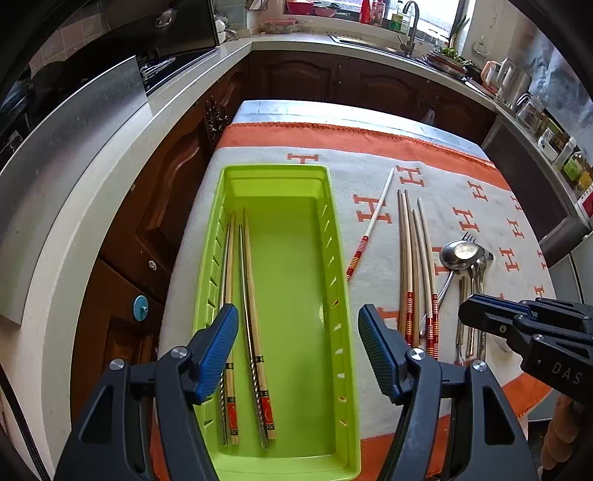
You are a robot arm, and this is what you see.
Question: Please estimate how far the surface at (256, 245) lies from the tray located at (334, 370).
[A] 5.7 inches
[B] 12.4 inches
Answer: [A] 5.7 inches

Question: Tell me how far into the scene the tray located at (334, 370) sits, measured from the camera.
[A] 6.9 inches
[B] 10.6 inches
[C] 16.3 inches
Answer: [A] 6.9 inches

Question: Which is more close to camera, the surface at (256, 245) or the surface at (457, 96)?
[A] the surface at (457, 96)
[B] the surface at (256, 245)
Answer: [B] the surface at (256, 245)

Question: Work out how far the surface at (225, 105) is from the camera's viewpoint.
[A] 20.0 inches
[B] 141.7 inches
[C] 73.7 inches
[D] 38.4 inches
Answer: [A] 20.0 inches

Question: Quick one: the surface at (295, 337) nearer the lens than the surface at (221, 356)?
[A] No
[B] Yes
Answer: [A] No

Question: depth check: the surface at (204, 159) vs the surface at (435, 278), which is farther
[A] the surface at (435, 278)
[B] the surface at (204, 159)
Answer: [B] the surface at (204, 159)

